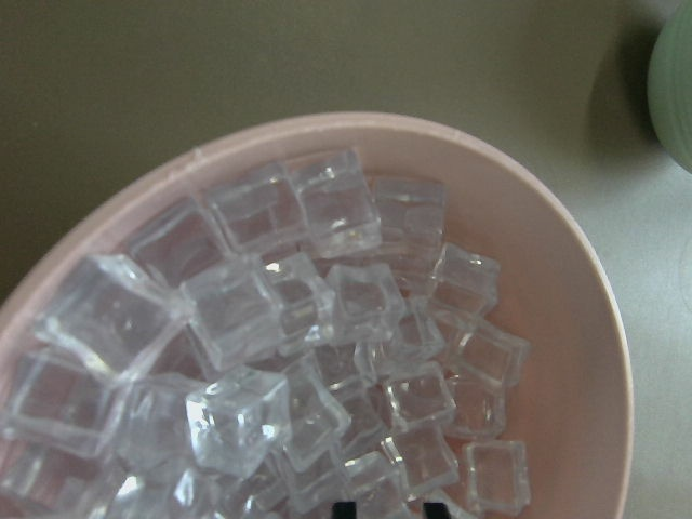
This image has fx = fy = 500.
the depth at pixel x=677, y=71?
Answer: Around 28.2 cm.
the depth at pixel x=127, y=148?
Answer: Around 18.7 cm.
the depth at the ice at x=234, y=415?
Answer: Around 15.7 cm.
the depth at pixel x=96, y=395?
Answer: Around 12.7 cm.
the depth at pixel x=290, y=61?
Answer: Around 21.2 cm.
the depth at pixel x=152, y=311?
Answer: Around 13.4 cm.
